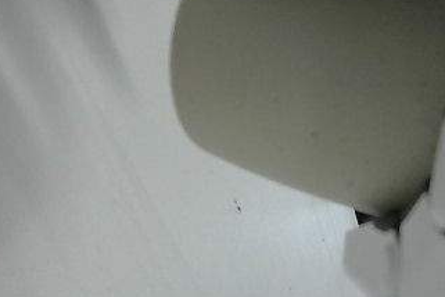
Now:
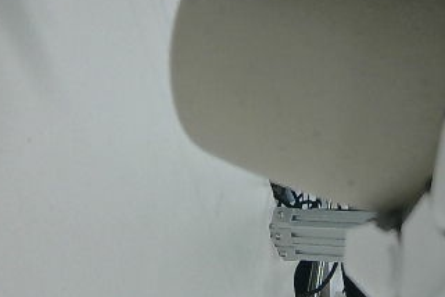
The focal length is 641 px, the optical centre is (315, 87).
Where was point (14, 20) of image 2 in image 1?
[299, 293]
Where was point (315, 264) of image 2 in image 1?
out of view
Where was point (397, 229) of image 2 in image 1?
on the gripper
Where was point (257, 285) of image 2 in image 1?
out of view
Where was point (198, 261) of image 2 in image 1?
out of view
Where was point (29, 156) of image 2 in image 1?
out of view
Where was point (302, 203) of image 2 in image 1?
out of view
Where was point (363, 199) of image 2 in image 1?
on the gripper
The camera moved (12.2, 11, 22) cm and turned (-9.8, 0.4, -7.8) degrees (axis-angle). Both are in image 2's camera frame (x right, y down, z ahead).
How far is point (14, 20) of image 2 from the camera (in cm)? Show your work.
In image 1: (299, 293)
Lens distortion: small
With the camera's turn undone = (299, 293) rotated by (9.8, -0.4, 7.8) degrees = (276, 173)
Parallax in x = 276 - 14 = 262 px
Pixels from centre = 276 - 315 = -39 px
Depth = (focal length · move right - pixels from centre · move ahead) / parallax = (641 · 12.2 - (-39) · 22) / 262 = (7820.2 - (-858)) / 262 = 8678.2 / 262 = 33.1 cm
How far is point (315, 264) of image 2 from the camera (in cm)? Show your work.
In image 1: out of view, so can't triangulate
Depth by eye ≈ 93.9 cm
